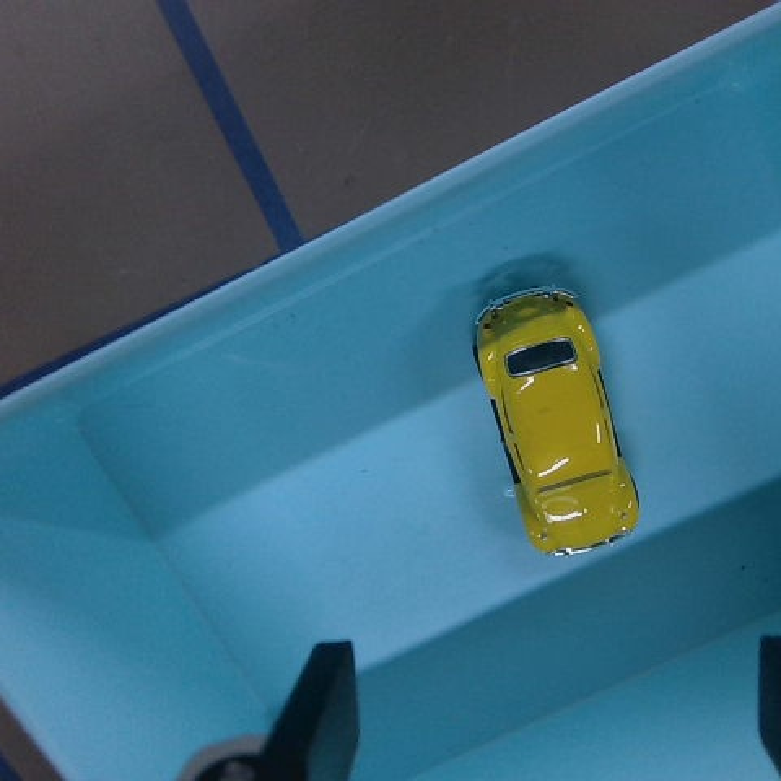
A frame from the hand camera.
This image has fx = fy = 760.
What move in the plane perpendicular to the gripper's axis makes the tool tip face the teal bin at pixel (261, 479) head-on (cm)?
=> 11.1 left, then 0.4 up
